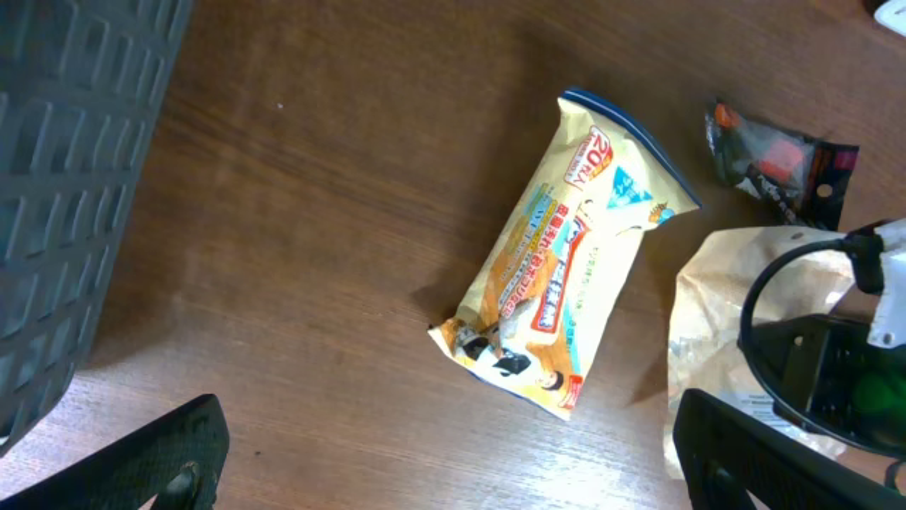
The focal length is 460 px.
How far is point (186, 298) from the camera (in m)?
0.312
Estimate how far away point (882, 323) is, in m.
0.252
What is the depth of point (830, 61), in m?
0.365
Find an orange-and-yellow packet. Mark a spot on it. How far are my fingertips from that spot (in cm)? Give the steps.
Where the fingertips would meet: pixel (450, 418), depth: about 9.5 cm
Orange-and-yellow packet: pixel (605, 190), depth: about 30.6 cm
Forward = object depth - fingertip depth = 30.6 - 9.5 = 21.1 cm
Right of the fingertips: about 10.1 cm
Down from the fingertips: about -7.7 cm
Total distance = sqrt(forward^2 + right^2 + down^2) = sqrt(21.1^2 + 10.1^2 + (-7.7)^2) = 24.6 cm
